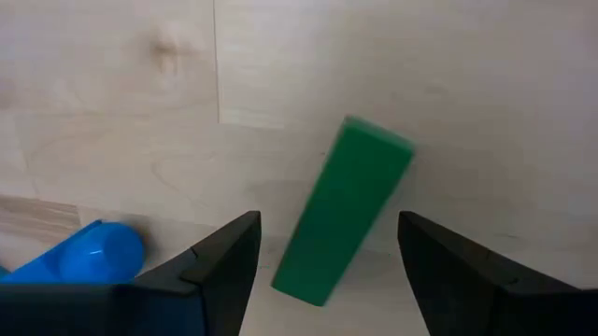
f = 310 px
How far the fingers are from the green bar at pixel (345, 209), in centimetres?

0.8 cm.

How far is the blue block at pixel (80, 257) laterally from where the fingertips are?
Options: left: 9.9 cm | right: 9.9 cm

left: 9.9 cm

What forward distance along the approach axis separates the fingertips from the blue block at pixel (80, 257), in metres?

0.005 m.

